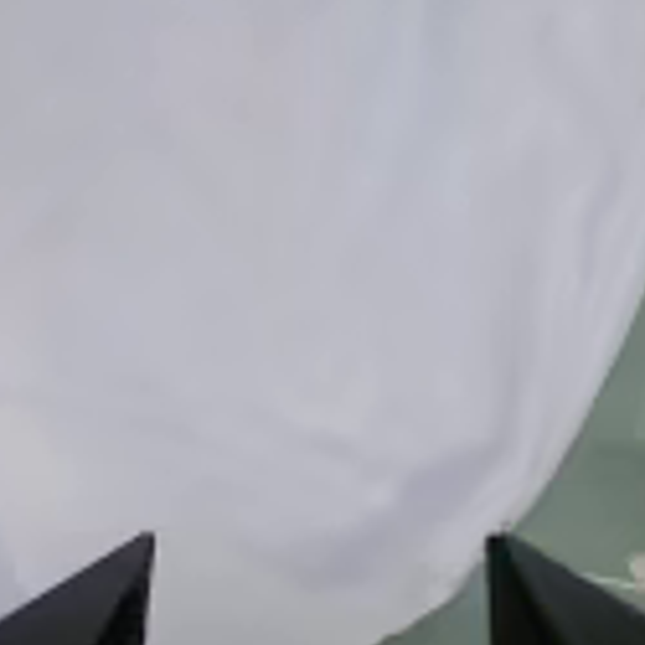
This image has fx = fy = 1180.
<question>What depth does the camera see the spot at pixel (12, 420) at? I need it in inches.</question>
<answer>13.6 in.</answer>
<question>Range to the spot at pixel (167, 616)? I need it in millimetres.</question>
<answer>358 mm.</answer>
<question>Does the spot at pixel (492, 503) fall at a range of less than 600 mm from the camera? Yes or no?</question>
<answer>Yes.</answer>
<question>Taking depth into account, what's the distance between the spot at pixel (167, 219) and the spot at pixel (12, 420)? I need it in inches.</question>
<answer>3.7 in.</answer>
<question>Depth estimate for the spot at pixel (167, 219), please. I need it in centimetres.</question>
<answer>28.9 cm.</answer>
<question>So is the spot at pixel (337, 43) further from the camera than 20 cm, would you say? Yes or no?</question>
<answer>Yes.</answer>
